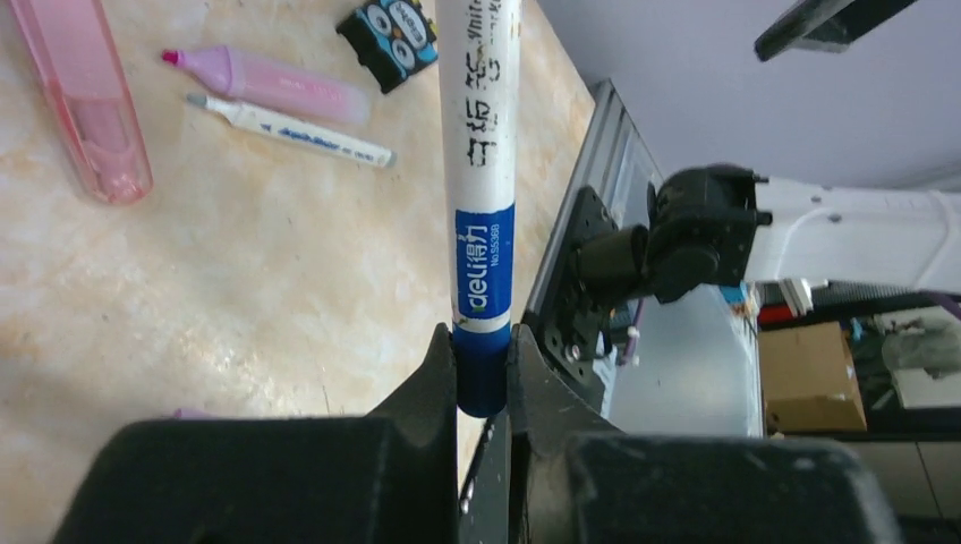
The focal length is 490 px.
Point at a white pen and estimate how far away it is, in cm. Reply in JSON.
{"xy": [252, 118], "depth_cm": 22.7}
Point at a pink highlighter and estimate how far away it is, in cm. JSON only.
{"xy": [248, 78], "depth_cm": 22.6}
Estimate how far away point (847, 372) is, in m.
3.329
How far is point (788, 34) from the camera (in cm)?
12.2
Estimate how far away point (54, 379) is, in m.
0.160
